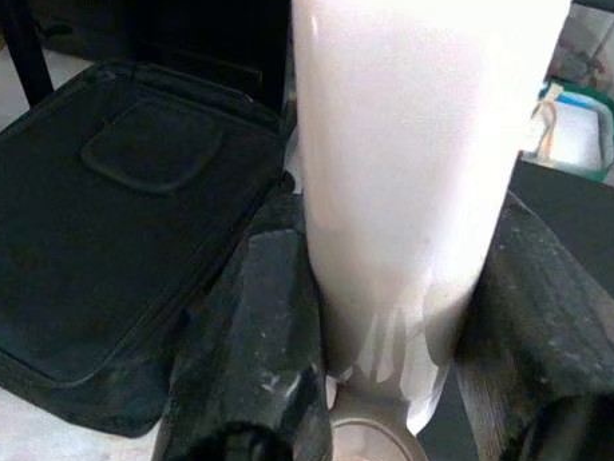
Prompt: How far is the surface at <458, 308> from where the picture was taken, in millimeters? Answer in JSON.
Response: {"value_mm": 69}

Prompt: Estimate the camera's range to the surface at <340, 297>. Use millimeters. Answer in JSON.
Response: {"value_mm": 67}

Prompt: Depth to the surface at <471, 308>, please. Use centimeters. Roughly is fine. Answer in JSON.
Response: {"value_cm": 7}

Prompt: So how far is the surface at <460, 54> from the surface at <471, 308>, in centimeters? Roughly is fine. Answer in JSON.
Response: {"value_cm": 3}

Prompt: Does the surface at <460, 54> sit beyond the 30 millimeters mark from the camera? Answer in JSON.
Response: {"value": true}

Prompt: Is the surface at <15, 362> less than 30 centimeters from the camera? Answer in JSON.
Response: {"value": false}

